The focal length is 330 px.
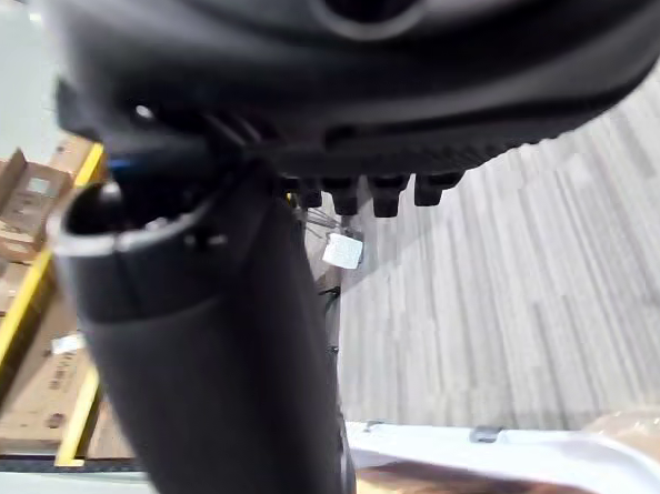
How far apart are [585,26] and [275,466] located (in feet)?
0.271

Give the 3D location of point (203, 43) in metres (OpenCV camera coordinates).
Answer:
(-0.016, -0.025, 0.042)

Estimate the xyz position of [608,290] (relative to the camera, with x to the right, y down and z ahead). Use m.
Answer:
(0.184, 0.029, 0.221)

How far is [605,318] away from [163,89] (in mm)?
272

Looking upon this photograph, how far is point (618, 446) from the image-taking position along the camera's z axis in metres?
0.162

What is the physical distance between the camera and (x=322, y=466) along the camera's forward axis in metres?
0.073

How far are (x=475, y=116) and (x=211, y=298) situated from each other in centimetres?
4.7

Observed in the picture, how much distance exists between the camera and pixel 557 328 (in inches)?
9.38

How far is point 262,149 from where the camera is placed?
54 millimetres

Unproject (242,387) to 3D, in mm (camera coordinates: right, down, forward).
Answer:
(-14, 23, 54)

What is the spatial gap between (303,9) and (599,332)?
26.4cm

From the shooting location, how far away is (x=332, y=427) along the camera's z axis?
0.249 ft

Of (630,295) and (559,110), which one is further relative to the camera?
(630,295)

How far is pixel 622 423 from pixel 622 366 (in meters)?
0.034

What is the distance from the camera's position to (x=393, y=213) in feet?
0.419

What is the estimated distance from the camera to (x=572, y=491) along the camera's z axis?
6.86 inches

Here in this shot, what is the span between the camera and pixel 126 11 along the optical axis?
41 millimetres

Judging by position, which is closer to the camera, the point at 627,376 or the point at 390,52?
the point at 390,52

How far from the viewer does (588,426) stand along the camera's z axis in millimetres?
196

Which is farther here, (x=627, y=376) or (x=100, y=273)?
(x=627, y=376)

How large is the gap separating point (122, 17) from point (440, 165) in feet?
0.186
